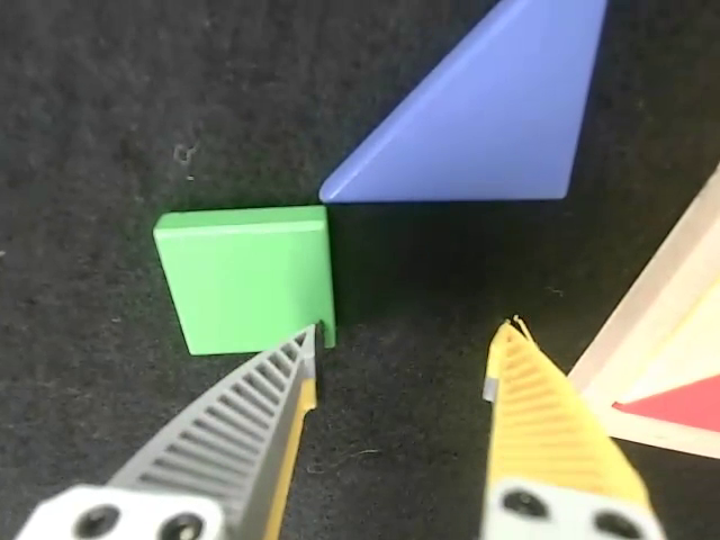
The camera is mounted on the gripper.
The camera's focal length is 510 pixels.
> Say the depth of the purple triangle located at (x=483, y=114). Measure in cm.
About 9.1 centimeters
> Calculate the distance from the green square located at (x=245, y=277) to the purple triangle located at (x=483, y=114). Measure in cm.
About 5.8 centimeters
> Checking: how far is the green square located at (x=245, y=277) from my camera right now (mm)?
About 110 millimeters
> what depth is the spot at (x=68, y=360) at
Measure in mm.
About 137 millimeters
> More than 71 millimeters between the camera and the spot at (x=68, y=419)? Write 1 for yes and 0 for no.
1
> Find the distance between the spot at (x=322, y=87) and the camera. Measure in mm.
About 95 millimeters
